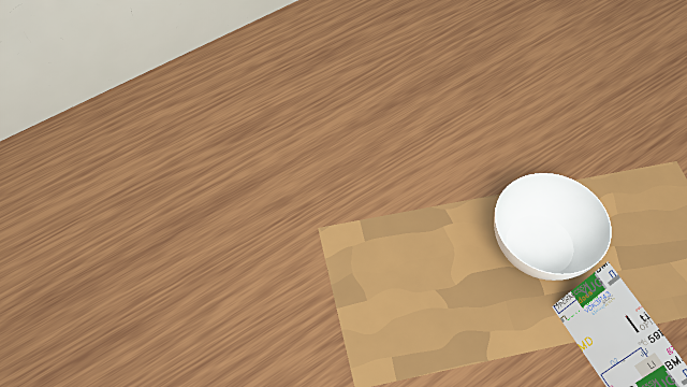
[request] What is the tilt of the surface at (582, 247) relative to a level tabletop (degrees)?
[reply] 55 degrees
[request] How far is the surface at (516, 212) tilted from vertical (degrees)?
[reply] 36 degrees
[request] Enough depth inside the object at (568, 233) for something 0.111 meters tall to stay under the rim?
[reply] no
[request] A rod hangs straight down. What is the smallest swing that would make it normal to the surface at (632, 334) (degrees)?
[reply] 60 degrees
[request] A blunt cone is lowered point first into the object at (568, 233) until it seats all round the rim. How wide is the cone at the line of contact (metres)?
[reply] 0.139 meters
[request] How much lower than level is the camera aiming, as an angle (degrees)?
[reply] 59 degrees
